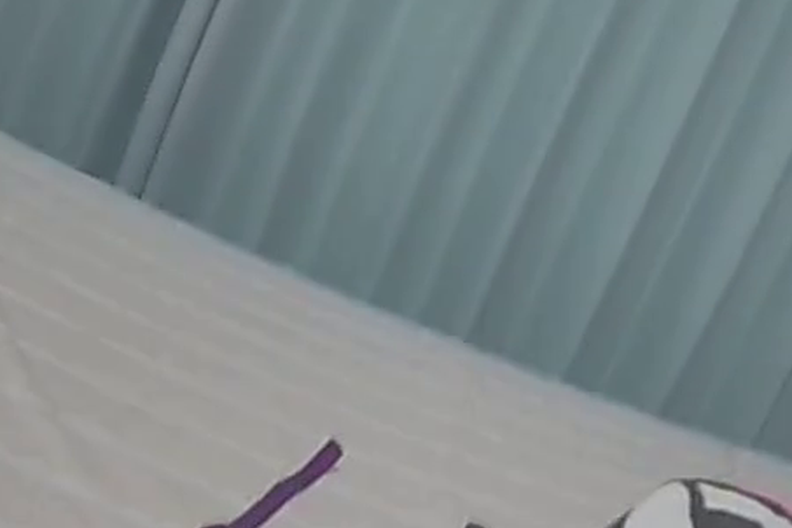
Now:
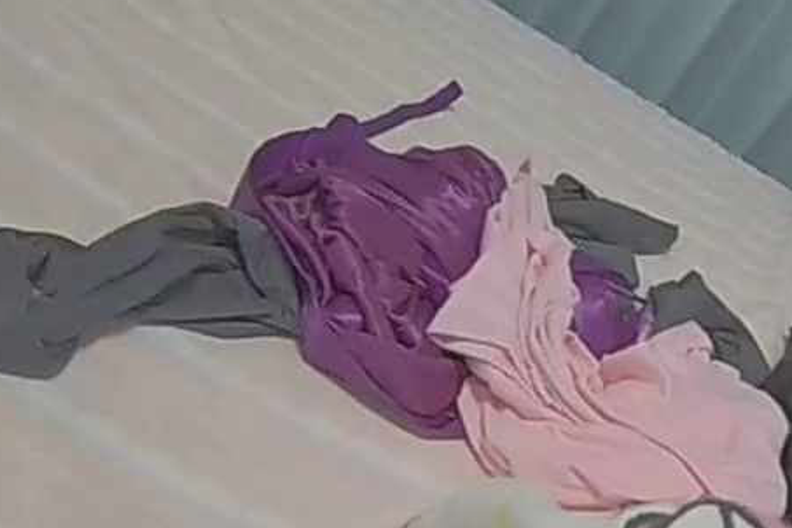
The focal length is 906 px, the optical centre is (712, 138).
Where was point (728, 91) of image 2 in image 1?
[636, 339]
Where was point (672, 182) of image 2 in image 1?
[591, 482]
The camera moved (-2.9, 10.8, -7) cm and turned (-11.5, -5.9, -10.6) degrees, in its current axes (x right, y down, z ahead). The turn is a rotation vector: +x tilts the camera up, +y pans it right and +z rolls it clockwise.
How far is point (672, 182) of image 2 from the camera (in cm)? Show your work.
In image 1: (591, 482)
Lens distortion: too large to triangulate
Depth by eye ≈ 111.9 cm
